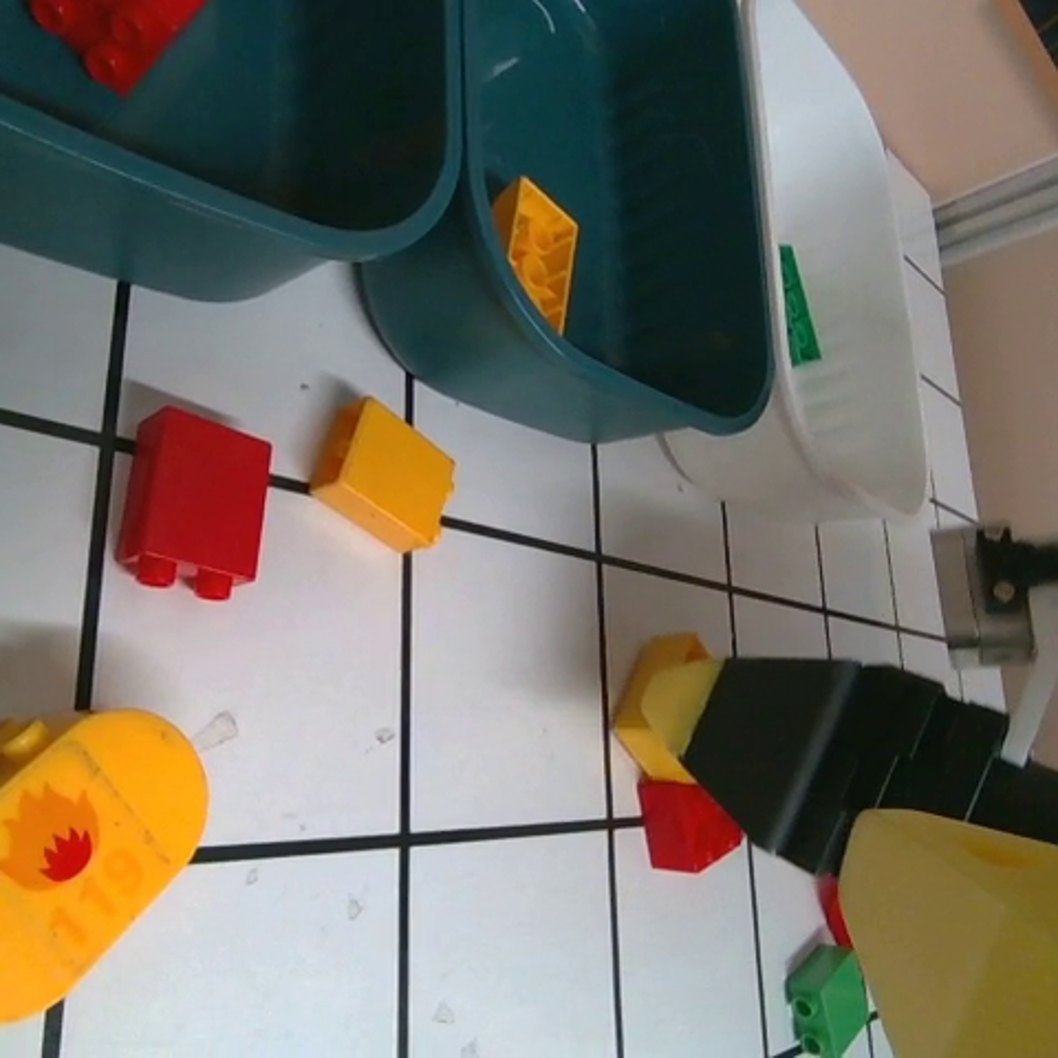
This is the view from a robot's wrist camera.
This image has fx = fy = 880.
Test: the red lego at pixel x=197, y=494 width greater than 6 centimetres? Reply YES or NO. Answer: NO.
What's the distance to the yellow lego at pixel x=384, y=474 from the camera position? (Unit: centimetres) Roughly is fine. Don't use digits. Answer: Twenty-six centimetres.
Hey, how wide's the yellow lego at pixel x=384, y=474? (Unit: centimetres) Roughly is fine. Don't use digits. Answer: Four centimetres.
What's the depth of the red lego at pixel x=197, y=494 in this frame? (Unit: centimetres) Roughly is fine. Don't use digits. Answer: Twenty-one centimetres.
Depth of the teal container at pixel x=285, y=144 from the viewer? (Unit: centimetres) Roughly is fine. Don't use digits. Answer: Twenty-six centimetres.
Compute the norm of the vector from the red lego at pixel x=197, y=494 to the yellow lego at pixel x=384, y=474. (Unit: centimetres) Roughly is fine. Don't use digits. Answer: Six centimetres.
